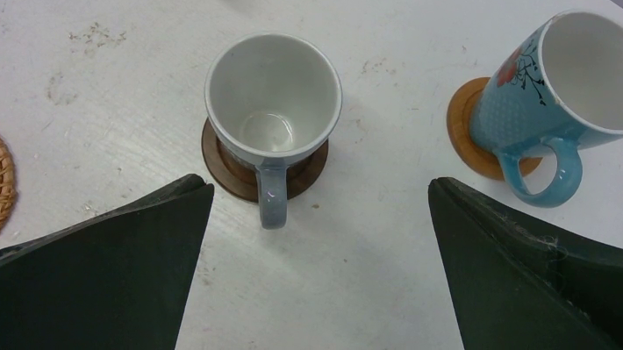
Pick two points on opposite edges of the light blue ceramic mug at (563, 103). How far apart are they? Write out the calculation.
Real size: about 7.3 cm
Endpoints: (515, 51), (600, 143)
Size in the image = sqrt((600 - 515)^2 + (143 - 51)^2) = 125 px
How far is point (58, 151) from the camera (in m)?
0.25
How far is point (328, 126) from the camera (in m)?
0.19
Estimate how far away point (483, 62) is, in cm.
34.3
